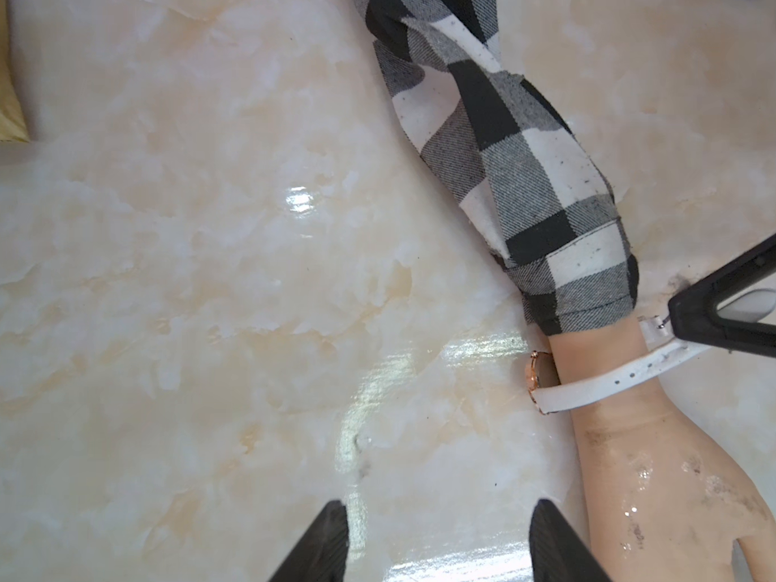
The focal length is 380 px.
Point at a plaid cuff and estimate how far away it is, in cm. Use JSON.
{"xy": [492, 138], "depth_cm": 16.2}
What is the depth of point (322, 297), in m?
0.22
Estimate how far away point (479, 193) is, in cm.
18.0
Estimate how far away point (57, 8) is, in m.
0.23
